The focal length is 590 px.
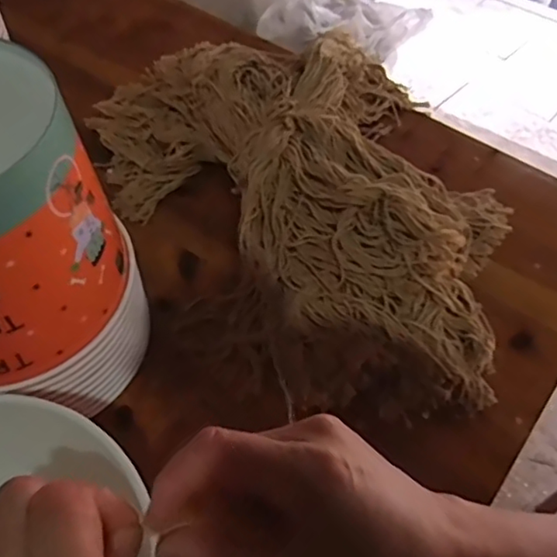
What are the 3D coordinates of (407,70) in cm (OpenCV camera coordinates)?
(41.5, -67.0, 190.4)

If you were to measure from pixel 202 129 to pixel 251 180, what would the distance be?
118 mm

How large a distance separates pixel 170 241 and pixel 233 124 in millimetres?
115

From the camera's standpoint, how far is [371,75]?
58.8cm

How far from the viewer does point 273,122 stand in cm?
48.8

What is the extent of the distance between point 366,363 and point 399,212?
0.109 m

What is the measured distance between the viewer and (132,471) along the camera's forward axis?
256 mm

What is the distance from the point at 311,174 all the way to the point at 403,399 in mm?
179

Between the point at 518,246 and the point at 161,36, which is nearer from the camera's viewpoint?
the point at 518,246

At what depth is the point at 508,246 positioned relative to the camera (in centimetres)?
49.7

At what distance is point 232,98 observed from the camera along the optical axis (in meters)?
0.513

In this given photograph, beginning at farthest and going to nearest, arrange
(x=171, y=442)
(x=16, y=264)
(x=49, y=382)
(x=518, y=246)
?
1. (x=518, y=246)
2. (x=171, y=442)
3. (x=49, y=382)
4. (x=16, y=264)

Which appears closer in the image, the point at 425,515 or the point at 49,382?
the point at 425,515

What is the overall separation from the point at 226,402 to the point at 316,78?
11.52 inches

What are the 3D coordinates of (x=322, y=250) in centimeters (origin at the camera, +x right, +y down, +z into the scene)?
(3.2, -2.1, 43.8)

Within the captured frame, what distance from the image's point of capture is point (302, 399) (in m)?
0.406

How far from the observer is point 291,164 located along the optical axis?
1.496ft

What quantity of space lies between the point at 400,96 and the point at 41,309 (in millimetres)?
428

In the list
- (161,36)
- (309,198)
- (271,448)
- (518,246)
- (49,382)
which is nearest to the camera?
(271,448)

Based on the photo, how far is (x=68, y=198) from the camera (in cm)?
29.7

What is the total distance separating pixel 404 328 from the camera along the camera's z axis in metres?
0.410

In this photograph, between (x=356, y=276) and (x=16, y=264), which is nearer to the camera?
(x=16, y=264)

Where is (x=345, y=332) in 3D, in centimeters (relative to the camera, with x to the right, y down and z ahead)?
(4.6, 3.7, 41.3)
